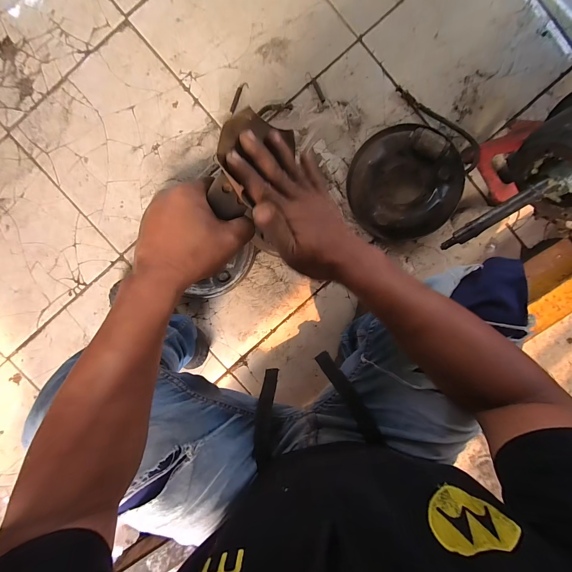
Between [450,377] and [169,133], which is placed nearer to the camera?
[450,377]

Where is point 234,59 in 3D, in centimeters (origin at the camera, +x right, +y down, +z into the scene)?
(-12.5, -55.1, 68.7)

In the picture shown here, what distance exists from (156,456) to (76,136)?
2.571 ft

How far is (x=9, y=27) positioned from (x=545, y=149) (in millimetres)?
1151

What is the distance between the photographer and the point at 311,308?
0.749 meters

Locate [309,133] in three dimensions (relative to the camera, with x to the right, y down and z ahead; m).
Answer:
(0.058, -0.380, 0.703)

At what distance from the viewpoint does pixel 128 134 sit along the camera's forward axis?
27.73 inches

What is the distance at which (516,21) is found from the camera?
68.3 centimetres

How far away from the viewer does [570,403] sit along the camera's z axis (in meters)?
0.241

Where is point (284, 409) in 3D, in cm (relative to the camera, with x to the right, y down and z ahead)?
(-0.3, 20.6, 46.7)

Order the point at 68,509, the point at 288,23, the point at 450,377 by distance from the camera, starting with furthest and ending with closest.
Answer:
the point at 288,23, the point at 450,377, the point at 68,509

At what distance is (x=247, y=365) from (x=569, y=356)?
863mm

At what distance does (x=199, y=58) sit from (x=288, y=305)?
0.646 metres

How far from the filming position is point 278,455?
0.388m

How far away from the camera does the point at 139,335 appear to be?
22.7 centimetres

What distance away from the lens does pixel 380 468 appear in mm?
362

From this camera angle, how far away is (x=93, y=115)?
69.7 cm

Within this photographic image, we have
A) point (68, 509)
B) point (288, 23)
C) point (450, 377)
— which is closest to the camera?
point (68, 509)

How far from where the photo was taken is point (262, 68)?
688 millimetres

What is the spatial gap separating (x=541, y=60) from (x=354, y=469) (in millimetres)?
1022

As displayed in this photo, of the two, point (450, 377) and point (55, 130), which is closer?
point (450, 377)

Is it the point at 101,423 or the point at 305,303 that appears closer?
the point at 101,423

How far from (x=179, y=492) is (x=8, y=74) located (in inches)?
39.25
